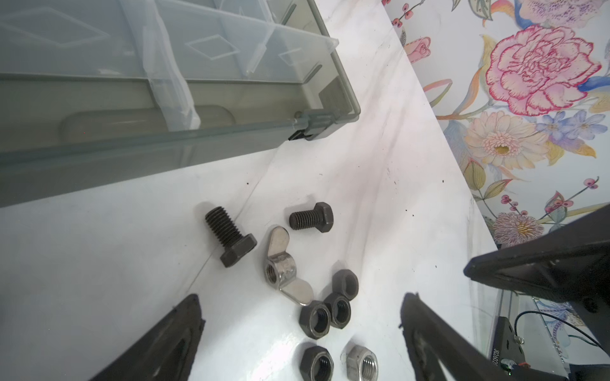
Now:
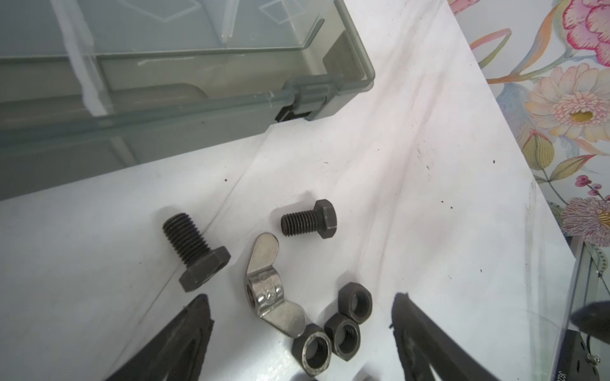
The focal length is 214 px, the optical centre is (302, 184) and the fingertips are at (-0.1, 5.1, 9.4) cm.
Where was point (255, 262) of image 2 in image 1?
[273, 248]
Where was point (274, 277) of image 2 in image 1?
[289, 259]
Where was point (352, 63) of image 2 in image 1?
[343, 100]
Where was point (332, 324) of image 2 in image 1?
[329, 300]
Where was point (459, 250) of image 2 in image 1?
[420, 250]
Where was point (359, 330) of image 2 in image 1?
[350, 305]
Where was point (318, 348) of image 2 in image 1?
[319, 318]
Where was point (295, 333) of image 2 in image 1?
[305, 302]
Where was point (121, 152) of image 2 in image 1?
[183, 157]
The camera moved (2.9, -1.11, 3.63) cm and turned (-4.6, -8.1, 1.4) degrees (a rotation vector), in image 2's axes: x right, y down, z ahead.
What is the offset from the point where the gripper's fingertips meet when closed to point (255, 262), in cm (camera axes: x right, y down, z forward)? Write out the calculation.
In image 1: (273, 248)
Lens distortion: small
Without the rotation = (273, 248) rotated by (4.6, 8.1, -1.4) degrees = (305, 230)
Shift in x = 305 - 255 = 50 px
Pixels from centre = 305 - 302 = 3 px
Depth = (focal length * move right - pixels from centre * move ahead) / shift = (214 * 2.9 - 3 * 3.63) / 50 = (620.6 - 10.89) / 50 = 609.71 / 50 = 12.2 cm
Right of the camera ~ -2.7 cm
Down from the camera ~ 4.1 cm
From the fingertips = (right, down, depth) - fingertips = (-2.7, 4.1, 12.2) - (-0.1, 5.1, 9.4) = (-2.6, -1.0, 2.8) cm
Between the fingers? no
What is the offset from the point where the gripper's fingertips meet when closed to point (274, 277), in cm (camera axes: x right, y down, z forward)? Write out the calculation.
In image 1: (289, 259)
Lens distortion: small
Without the rotation = (289, 259) rotated by (4.6, 8.1, -1.4) degrees = (321, 240)
Shift in x = 321 - 274 = 47 px
Pixels from centre = 321 - 302 = 19 px
Depth = (focal length * move right - pixels from centre * move ahead) / shift = (214 * 2.9 - 19 * 3.63) / 47 = (620.6 - 68.97) / 47 = 551.63 / 47 = 11.7 cm
Right of the camera ~ -1.5 cm
Down from the camera ~ 4.8 cm
From the fingertips = (right, down, depth) - fingertips = (-1.5, 4.8, 11.7) - (-0.1, 5.1, 9.4) = (-1.4, -0.3, 2.3) cm
Between the fingers? no
